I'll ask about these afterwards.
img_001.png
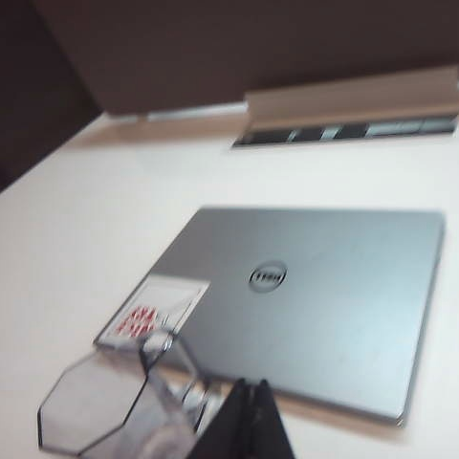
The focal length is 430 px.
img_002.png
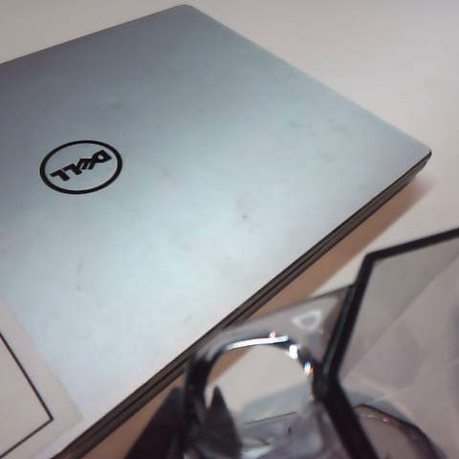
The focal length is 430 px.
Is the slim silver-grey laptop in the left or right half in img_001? right
